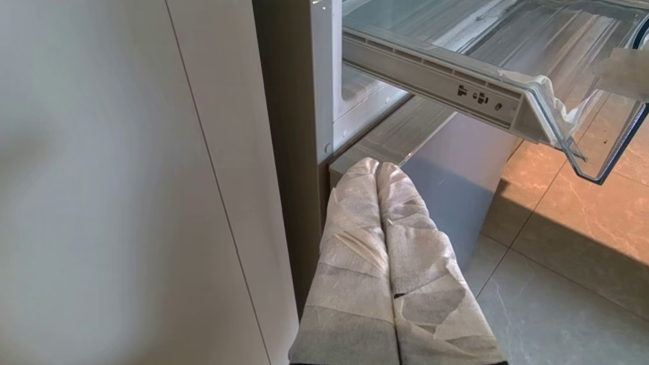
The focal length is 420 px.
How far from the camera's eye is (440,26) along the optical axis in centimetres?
52.8

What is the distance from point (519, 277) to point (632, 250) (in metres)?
0.384

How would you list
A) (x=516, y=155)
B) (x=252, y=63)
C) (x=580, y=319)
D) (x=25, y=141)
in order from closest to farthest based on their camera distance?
(x=25, y=141), (x=252, y=63), (x=580, y=319), (x=516, y=155)

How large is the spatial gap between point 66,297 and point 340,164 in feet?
0.847

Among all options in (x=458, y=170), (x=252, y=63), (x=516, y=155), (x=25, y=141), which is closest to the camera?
(x=25, y=141)

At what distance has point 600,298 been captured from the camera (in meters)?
1.135

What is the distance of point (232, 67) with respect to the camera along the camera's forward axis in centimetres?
30.7

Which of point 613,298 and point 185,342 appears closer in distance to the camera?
point 185,342

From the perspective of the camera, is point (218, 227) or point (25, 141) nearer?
point (25, 141)

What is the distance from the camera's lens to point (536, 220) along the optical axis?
1.332 m

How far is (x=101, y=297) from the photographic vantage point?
0.289 meters

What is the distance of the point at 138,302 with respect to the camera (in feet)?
1.049

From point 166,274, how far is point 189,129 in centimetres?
12.0

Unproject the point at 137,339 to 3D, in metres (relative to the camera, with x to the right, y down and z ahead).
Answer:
(-0.151, 0.127, 0.337)

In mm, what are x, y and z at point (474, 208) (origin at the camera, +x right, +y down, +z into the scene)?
(317, 56, 879)

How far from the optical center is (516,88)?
32.3cm

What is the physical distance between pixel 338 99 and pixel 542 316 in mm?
1013

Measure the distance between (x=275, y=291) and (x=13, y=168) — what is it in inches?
13.80

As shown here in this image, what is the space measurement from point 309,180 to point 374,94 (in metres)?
0.113

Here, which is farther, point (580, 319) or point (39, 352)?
point (580, 319)

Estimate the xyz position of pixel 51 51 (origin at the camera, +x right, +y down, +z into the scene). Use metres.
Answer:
(-0.130, -0.062, 0.206)

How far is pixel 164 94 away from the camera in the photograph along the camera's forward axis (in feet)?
0.875

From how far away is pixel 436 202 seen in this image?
0.608m
